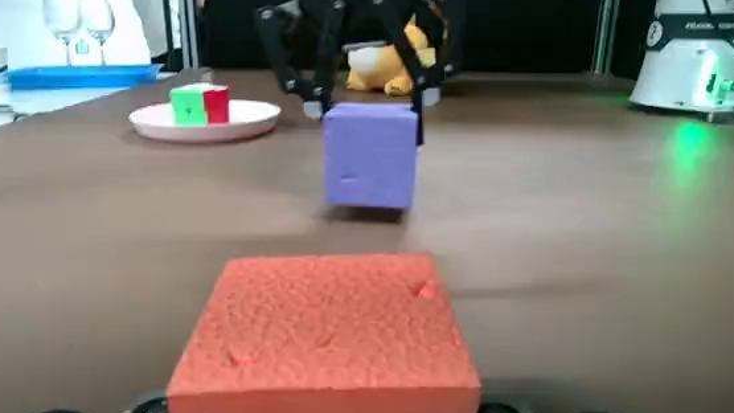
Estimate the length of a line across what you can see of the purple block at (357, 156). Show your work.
Real size ~ 6.2 cm
Opposite edges: (324, 156), (415, 156)
Size in pixels = 415 - 324 = 91 px
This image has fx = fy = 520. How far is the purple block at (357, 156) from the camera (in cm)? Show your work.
Distance from the camera = focal length * real size / size in pixels = 520 * 6.2 / 91 = 35.4 cm
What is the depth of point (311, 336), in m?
0.111
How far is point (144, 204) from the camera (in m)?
0.390
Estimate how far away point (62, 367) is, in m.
0.205
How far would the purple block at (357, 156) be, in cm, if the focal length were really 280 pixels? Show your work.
Distance from the camera = focal length * real size / size in pixels = 280 * 6.2 / 91 = 19.1 cm
